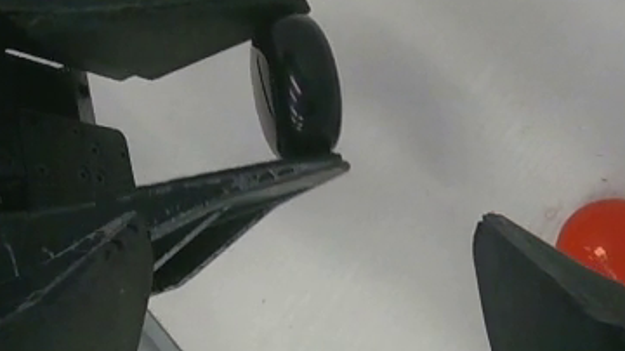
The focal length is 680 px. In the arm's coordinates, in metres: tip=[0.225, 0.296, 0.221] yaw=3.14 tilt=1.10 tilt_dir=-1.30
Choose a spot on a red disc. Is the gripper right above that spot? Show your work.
Red disc: pixel (617, 237)
Spot straight below the gripper: (515, 238)
Gap right in the image ≈ 0.048 m
Gap up in the image ≈ 0.000 m
Image right, in the arm's axes = (cos(yaw), sin(yaw)) = (cos(3.14), sin(3.14)) = (-1.000, 0.002)
Image up, in the arm's axes = (-sin(yaw), cos(yaw)) = (-0.002, -1.000)
Move = gap right * image right + gap up * image up = 0.048 * (-1.000, 0.002) + 0.000 * (-0.002, -1.000) = (-0.048, 0.000) m
Goal = tip + move = (0.225, 0.296) + (-0.048, 0.000) = (0.177, 0.296) m
Length of the move = sqrt((-0.048)^2 + 0.000^2) = 0.048 m
Lined up (within 0.02 m)? 0.048 >= 0.02, so no
